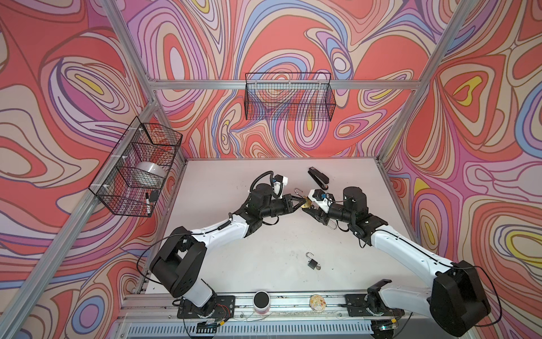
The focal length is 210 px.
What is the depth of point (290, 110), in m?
1.053
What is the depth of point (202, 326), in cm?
71.0
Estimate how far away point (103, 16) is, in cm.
70.1
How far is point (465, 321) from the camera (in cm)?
40.7
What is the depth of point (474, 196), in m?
0.692
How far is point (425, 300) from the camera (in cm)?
48.4
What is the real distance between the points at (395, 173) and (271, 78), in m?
0.832
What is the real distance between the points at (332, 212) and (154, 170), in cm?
65.3
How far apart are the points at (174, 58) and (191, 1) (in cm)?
21.5
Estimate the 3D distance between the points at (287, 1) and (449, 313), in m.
1.009
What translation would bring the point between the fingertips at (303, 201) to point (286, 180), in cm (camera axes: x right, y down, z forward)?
-6.6, -7.9, -2.0
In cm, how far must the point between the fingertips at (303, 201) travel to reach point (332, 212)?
12.8
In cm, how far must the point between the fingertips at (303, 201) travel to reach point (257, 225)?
22.4
